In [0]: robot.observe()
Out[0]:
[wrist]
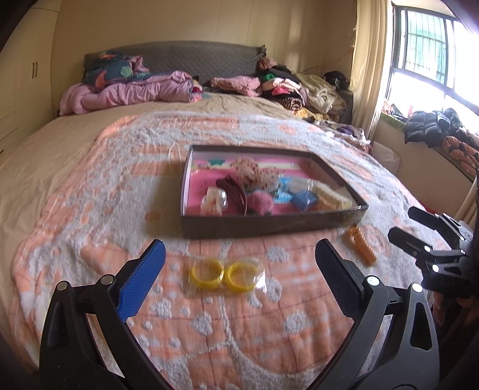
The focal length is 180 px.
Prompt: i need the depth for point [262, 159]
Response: 41.9 centimetres

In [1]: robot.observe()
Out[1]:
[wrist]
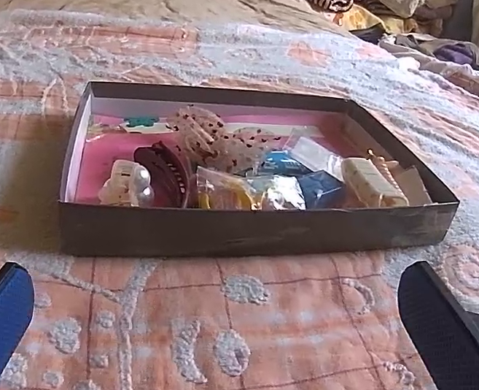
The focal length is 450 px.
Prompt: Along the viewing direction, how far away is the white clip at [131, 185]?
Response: 29.1 centimetres

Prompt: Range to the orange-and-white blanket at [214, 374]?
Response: 22.3 centimetres

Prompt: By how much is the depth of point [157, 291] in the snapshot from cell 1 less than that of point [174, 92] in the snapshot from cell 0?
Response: 77.9 centimetres

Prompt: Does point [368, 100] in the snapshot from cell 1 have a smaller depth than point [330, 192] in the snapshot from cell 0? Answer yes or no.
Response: No

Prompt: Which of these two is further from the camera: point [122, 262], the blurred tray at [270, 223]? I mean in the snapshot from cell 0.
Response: The blurred tray at [270, 223]

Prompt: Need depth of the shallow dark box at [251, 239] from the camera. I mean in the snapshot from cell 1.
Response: 29.5 centimetres

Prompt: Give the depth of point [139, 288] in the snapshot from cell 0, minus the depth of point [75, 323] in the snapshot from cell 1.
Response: -15.7 centimetres

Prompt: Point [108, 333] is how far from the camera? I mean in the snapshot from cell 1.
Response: 22.9 centimetres

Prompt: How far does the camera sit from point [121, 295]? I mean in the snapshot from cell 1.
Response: 25.3 centimetres

